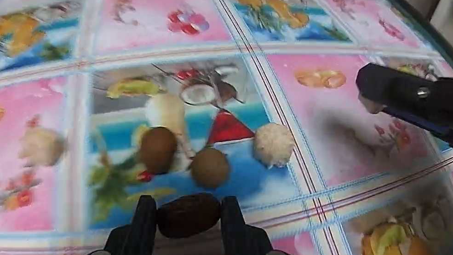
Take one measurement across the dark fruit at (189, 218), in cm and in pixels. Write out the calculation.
Real span ≈ 1.7 cm
Edge pixels: (182, 196), (194, 234)
Span in the image = √((194 - 182)² + (234 - 196)²) = 40 px
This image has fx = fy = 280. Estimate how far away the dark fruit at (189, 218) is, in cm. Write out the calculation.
Distance = focal length · real span / span in the image = 280 · 1.7 / 40 = 11.9 cm
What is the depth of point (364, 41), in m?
0.27
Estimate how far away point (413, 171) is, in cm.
17.0
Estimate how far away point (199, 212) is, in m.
0.11
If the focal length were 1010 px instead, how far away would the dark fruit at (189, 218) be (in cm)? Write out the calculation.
Distance = focal length · real span / span in the image = 1010 · 1.7 / 40 = 42.9 cm
